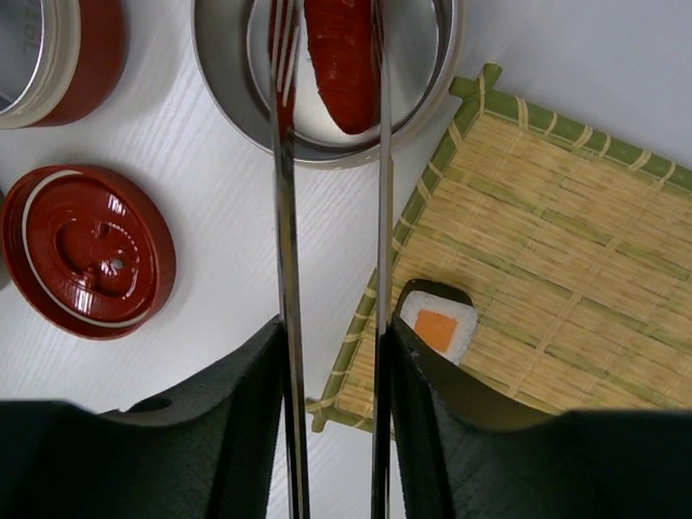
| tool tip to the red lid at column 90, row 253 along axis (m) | 0.107 |
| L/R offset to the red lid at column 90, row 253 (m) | 0.168 to the left |
